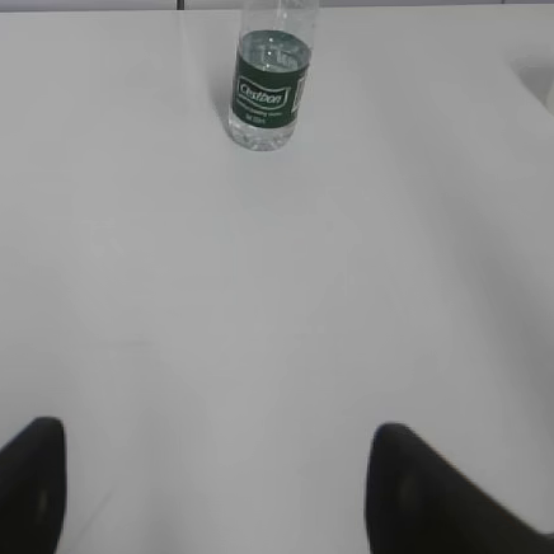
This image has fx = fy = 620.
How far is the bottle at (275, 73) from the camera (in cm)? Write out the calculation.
Real span: about 5.5 cm
Edge pixels: (235, 68), (305, 78)
Span in the image = sqrt((305 - 235)^2 + (78 - 68)^2) = 71 px
Depth = focal length * real span / span in the image = 620 * 5.5 / 71 = 48.0 cm
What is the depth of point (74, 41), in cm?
61.4
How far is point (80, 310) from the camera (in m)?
0.41
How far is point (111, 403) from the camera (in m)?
0.37
